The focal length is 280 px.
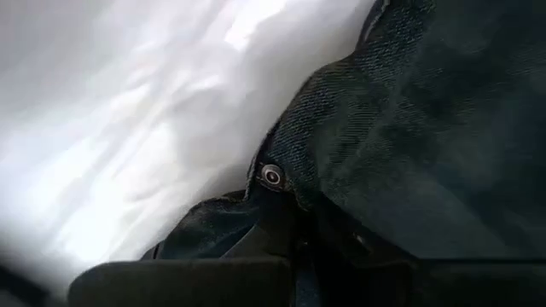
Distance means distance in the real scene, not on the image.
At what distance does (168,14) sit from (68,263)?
0.135 m

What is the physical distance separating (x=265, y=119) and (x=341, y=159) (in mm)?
37

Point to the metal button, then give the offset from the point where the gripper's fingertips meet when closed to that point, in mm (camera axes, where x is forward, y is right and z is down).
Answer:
(272, 176), offset (-6, -11, -11)

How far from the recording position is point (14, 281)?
14.6cm

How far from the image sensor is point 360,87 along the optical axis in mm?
100

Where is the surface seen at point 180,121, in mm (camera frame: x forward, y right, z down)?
(122, -42, -15)

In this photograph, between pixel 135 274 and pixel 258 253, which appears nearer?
pixel 135 274

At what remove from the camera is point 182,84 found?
0.117m

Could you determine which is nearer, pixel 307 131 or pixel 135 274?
pixel 135 274

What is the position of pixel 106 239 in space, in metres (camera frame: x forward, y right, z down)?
(0.140, -0.087, 0.043)

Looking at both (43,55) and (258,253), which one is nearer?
(258,253)

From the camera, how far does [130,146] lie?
0.411ft

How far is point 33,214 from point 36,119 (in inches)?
1.93

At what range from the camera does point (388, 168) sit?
11.1 centimetres

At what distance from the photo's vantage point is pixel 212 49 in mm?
113

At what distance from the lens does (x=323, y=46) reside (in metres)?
0.112

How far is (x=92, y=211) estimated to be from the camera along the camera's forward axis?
0.135 m

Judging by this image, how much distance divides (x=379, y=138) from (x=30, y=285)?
0.195 m
